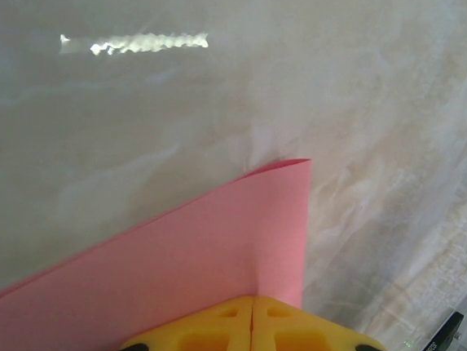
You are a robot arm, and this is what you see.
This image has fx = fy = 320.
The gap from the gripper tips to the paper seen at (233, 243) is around 1.2 in.
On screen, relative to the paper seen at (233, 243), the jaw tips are lower.
